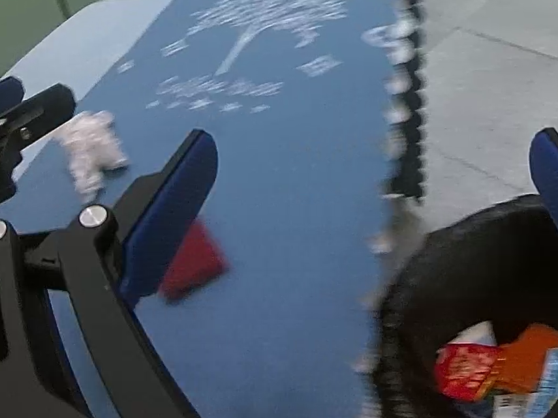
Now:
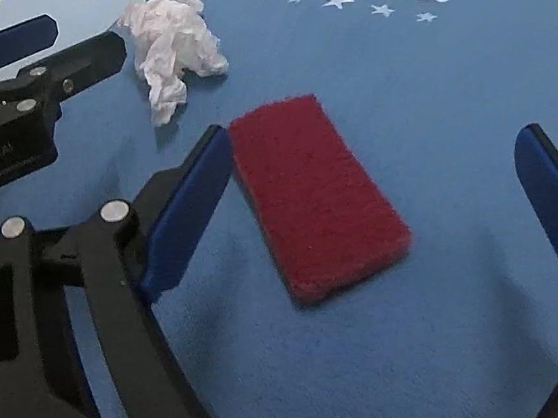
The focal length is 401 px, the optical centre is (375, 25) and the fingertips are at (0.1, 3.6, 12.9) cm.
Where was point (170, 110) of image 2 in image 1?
[92, 193]
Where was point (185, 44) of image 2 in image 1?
[97, 148]
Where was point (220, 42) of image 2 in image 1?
[122, 144]
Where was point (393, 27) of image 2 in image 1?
[236, 120]
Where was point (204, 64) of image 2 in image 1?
[112, 160]
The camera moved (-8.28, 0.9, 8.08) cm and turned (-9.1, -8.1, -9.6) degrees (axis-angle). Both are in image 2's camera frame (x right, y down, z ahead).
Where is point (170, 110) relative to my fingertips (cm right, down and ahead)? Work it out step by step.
Match in image 1: (92, 193)
Lens distortion: too large to triangulate
Estimated depth ~ 16.9 cm
Right of the camera ~ -9.8 cm
Down from the camera ~ 4.0 cm
Offset = (right, down, depth) - fingertips = (-9.8, 4.0, 16.9) - (0.1, 3.6, 12.9) = (-9.9, 0.4, 4.0) cm
Would closing now pinch that exact spot? no
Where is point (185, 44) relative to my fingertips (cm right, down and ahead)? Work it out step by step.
Match in image 1: (97, 148)
Lens distortion: too large to triangulate
Estimated depth ~ 18.7 cm
Right of the camera ~ -9.7 cm
Down from the camera ~ 1.0 cm
Offset = (right, down, depth) - fingertips = (-9.7, 1.0, 18.7) - (0.1, 3.6, 12.9) = (-9.8, -2.6, 5.8) cm
Would closing now pinch that exact spot? no
